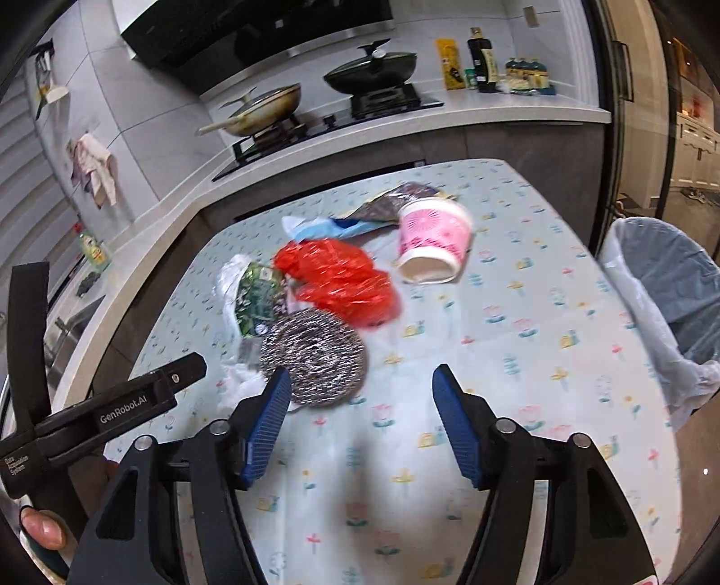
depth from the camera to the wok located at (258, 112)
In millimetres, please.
~683mm
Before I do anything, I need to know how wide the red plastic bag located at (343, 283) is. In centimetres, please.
~6.5cm
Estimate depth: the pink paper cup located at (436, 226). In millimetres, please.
~256mm
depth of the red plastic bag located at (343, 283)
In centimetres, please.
~24.1cm
